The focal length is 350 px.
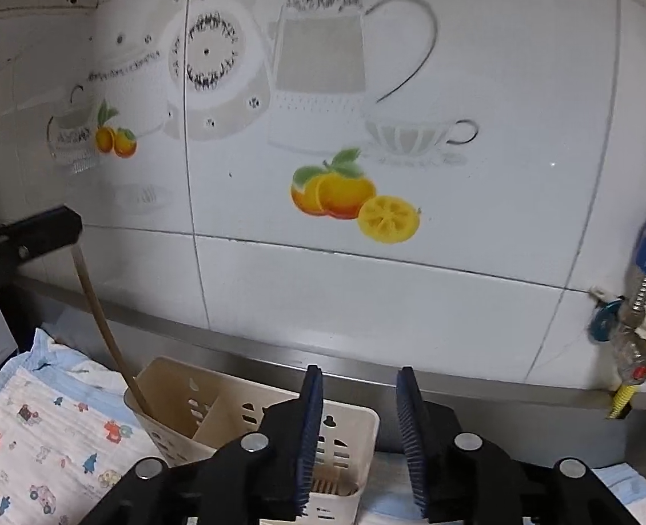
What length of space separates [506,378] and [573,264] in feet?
0.438

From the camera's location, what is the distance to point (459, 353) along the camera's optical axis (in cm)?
29.7

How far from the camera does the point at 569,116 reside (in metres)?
0.187

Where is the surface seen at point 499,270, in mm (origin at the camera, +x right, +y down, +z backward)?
(139, 5, -254)

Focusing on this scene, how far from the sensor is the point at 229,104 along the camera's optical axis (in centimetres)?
25.4

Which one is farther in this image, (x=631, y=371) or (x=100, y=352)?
(x=100, y=352)

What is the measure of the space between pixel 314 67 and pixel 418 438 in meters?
0.238

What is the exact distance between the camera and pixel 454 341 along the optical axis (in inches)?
11.55

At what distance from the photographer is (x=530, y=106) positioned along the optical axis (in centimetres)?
19.5

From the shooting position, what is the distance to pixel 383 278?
28.6 centimetres

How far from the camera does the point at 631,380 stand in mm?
177

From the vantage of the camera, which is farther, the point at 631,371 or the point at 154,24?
the point at 154,24

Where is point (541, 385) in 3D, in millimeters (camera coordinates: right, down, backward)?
(216, 120, -285)

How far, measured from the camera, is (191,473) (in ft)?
0.222

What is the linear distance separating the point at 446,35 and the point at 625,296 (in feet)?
0.851

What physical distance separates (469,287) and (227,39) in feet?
0.916

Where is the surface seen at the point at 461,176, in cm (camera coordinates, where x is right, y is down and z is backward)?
(9.7, -6.3, -23.2)

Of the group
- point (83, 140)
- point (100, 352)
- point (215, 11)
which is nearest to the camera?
point (215, 11)

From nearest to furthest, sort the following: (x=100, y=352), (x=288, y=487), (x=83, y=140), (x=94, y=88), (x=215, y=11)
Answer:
1. (x=288, y=487)
2. (x=215, y=11)
3. (x=94, y=88)
4. (x=83, y=140)
5. (x=100, y=352)

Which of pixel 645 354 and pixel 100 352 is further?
pixel 100 352

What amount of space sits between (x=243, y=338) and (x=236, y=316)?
0.027 m

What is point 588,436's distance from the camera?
0.271 metres

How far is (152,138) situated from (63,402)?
1.275 feet
